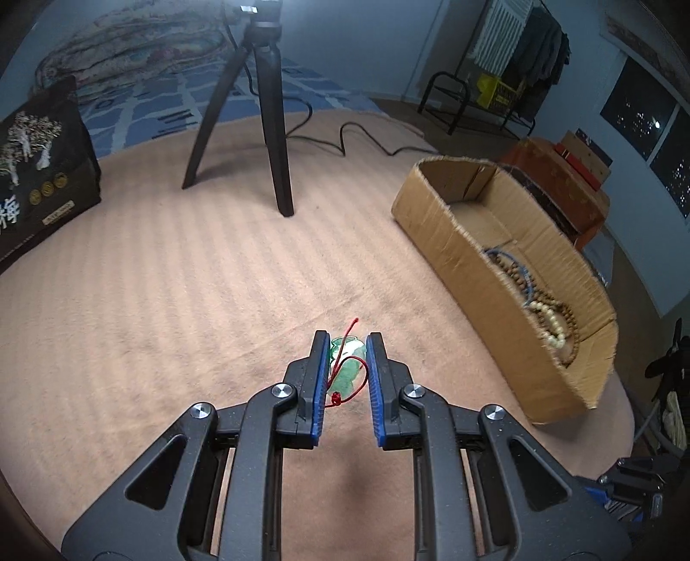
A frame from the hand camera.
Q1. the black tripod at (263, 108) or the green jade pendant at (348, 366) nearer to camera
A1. the green jade pendant

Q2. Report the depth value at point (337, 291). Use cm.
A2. Approximately 19.9 centimetres.

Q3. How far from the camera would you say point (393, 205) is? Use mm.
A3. Roughly 252 millimetres from the viewpoint.

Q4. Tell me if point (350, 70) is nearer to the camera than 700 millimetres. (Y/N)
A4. N

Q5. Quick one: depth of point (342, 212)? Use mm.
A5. Roughly 254 millimetres.

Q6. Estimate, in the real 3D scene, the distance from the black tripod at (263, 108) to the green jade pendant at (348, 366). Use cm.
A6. Estimated: 20.5 centimetres.

